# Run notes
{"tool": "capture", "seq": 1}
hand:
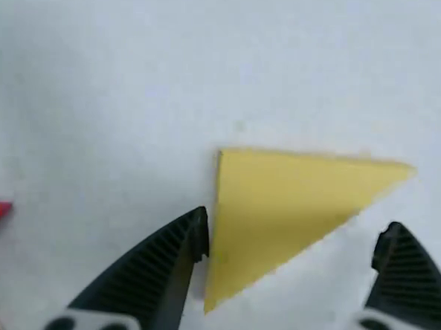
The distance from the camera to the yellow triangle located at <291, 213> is 5.3 in.
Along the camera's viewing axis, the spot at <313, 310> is 5.9 in out.
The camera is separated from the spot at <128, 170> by 5.6 in.
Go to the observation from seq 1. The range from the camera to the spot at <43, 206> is 5.8 in.
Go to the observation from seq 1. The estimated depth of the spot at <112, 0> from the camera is 4.9 in.
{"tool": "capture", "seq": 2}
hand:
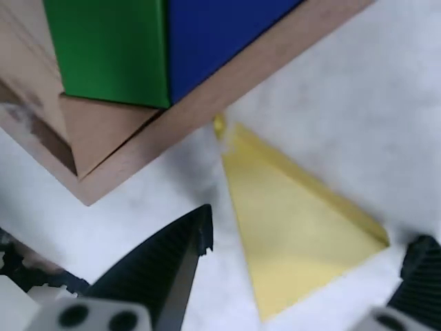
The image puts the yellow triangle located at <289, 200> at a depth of 4.3 in.
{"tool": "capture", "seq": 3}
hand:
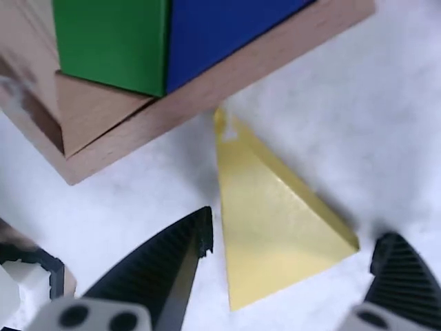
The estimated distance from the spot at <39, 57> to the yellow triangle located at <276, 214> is 3.9 in.
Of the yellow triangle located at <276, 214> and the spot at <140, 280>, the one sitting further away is the yellow triangle located at <276, 214>.
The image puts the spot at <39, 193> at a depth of 6.0 in.
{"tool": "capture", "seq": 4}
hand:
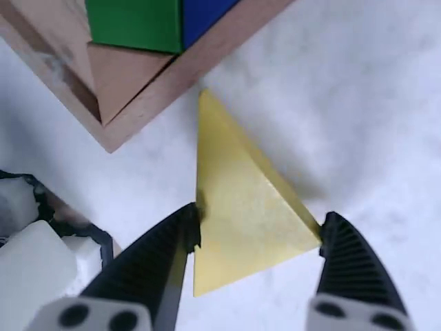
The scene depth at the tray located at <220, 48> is 3.9 in.
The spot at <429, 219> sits 4.6 in from the camera.
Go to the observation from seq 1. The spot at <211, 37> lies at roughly 4.9 in from the camera.
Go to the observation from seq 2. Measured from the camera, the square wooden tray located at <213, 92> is 3.4 in away.
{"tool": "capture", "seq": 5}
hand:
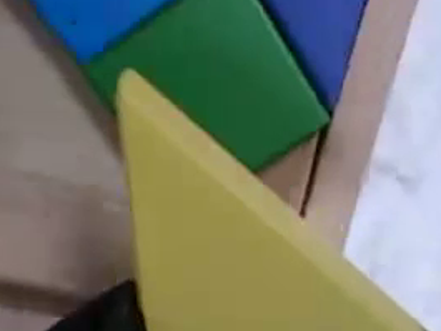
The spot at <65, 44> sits 5.7 in from the camera.
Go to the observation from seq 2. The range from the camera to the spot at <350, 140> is 3.6 in.
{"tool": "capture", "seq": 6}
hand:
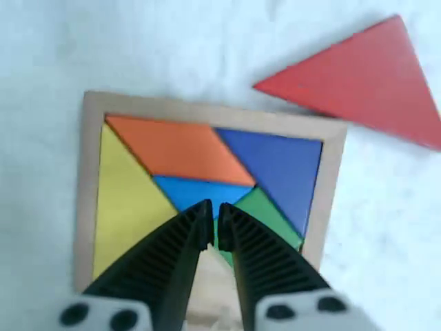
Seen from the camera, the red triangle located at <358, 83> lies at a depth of 5.6 in.
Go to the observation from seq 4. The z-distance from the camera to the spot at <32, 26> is 4.9 in.
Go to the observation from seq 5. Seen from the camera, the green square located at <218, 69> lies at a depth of 5.7 in.
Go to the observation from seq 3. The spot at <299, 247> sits 4.6 in from the camera.
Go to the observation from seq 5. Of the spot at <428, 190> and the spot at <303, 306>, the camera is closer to the spot at <303, 306>.
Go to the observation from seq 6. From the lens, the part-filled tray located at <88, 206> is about 6.2 in away.
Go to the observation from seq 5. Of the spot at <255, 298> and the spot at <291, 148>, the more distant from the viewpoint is the spot at <291, 148>.
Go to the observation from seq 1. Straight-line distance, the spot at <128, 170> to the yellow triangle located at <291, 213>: 2.7 in.
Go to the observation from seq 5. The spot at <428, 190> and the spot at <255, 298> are 2.5 in apart.
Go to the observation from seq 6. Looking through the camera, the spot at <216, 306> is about 6.4 in away.
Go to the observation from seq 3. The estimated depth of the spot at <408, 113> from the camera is 3.6 in.
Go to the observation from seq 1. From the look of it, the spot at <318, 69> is 5.0 in from the camera.
